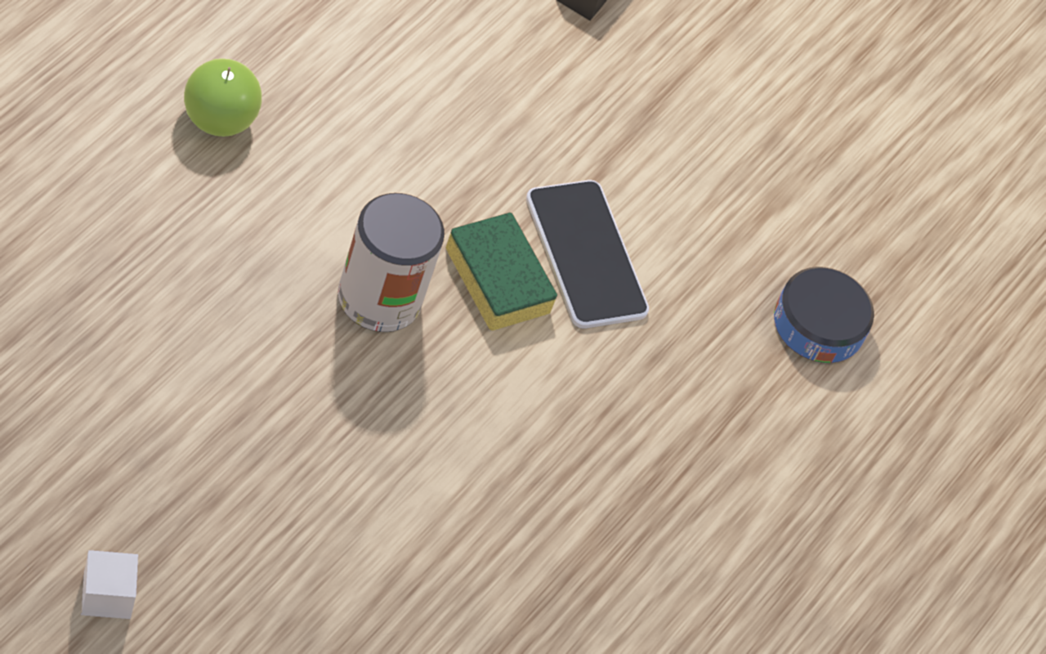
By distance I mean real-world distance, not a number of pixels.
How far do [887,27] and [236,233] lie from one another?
70.2 cm

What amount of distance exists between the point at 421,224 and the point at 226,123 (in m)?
0.222

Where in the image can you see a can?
[391, 262]

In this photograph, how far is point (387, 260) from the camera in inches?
99.67

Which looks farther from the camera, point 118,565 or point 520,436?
point 520,436

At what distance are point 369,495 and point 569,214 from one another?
1.159 feet

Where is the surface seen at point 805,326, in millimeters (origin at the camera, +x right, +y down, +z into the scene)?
(248, 0, 2678)

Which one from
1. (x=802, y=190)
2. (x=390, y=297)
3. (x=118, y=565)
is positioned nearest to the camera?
(x=118, y=565)

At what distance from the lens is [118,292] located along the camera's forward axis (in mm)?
2585

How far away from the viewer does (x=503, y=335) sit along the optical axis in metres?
2.646

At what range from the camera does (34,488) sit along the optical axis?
2.464m

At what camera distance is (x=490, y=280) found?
2.639m

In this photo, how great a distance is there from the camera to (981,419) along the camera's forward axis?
8.882ft

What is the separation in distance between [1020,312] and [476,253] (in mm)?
515

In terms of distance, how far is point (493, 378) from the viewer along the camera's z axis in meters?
2.619

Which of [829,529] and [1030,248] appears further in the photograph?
[1030,248]

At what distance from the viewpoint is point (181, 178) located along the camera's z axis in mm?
2664

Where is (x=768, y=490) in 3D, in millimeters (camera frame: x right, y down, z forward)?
(211, 140, 2617)
